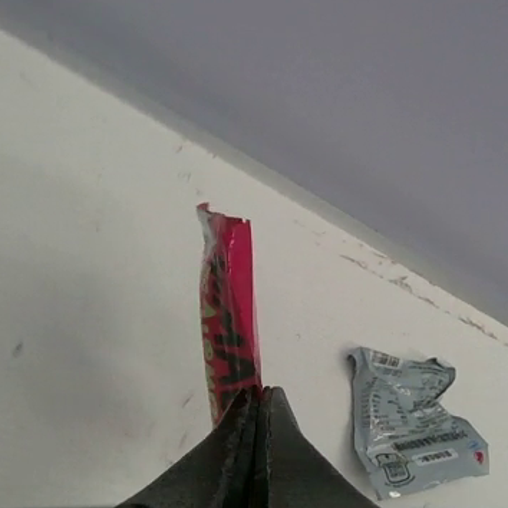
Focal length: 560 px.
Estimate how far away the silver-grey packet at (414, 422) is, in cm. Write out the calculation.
True size ≈ 7.8 cm
Edges: (398, 358), (431, 486)
Apparent size = √((431 - 398)² + (486 - 358)²) = 132 px
Distance = focal length · true size / apparent size = 560 · 7.8 / 132 = 33.1 cm
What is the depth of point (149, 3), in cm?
30.6
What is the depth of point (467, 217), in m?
0.39
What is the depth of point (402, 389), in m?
0.35
